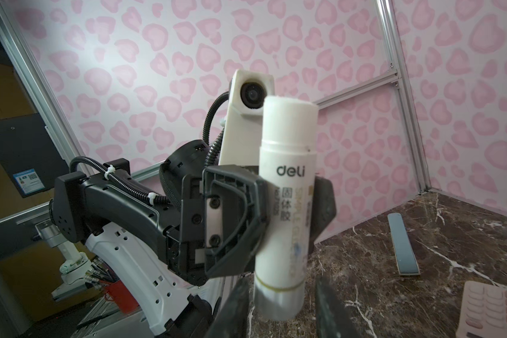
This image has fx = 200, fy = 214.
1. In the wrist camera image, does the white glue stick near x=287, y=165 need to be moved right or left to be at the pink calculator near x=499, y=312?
right
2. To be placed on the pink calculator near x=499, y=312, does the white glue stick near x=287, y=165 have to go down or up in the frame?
down
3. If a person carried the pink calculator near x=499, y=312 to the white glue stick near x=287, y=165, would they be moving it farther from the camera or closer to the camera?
closer
